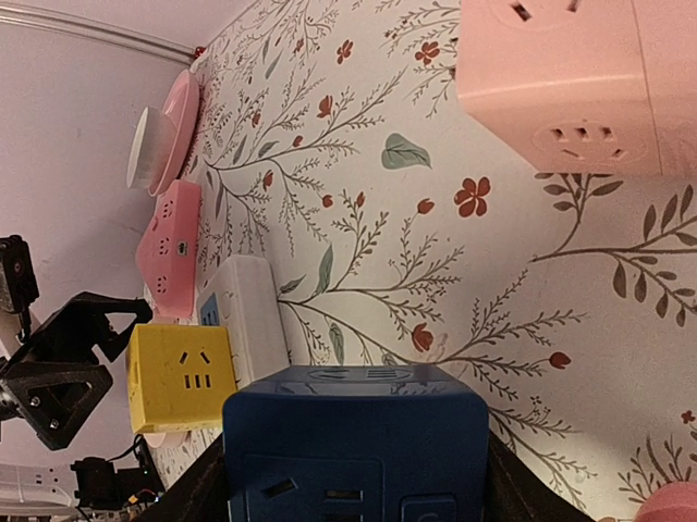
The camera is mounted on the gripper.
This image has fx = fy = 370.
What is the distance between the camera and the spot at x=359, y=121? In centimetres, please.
19 cm
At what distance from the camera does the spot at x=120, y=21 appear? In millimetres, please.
474 mm
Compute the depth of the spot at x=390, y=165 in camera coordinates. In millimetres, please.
172 mm
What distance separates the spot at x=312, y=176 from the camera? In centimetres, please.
22 cm
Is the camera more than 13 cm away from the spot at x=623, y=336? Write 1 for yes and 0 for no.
0
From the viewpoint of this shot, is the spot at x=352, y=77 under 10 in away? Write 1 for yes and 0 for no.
1
